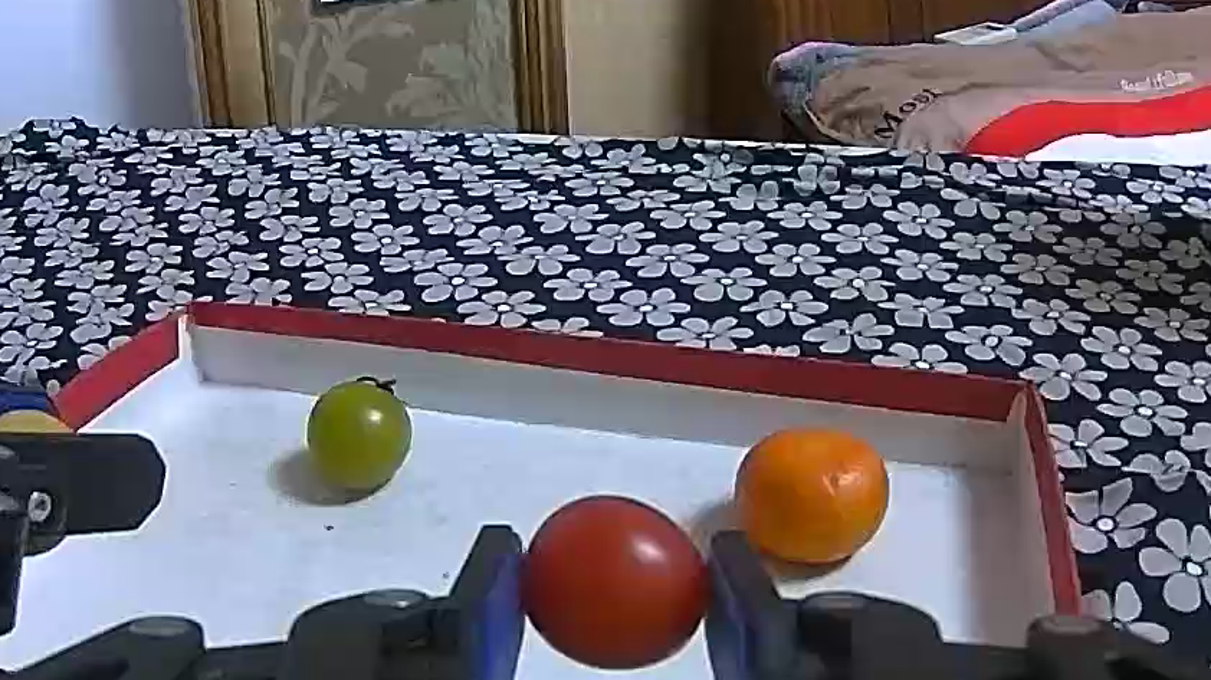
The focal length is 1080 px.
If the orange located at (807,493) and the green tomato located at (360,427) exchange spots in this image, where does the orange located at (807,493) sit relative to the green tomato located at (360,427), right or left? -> left
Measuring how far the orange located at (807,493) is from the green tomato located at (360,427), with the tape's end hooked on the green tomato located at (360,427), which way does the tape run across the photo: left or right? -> right
